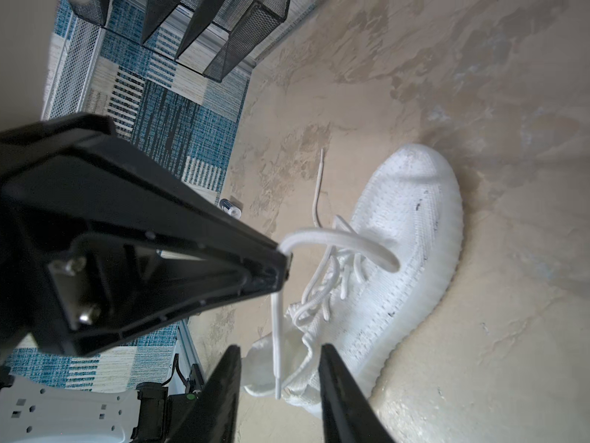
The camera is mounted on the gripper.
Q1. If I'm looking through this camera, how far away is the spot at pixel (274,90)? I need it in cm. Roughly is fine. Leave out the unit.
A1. 54

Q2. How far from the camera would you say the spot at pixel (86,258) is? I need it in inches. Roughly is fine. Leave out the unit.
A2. 3

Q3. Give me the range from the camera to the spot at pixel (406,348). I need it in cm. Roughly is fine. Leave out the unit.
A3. 21

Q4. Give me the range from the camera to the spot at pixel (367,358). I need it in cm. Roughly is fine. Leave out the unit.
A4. 20

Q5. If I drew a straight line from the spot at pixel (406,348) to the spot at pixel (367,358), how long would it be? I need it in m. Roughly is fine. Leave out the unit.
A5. 0.03

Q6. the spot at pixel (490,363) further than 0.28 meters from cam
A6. no

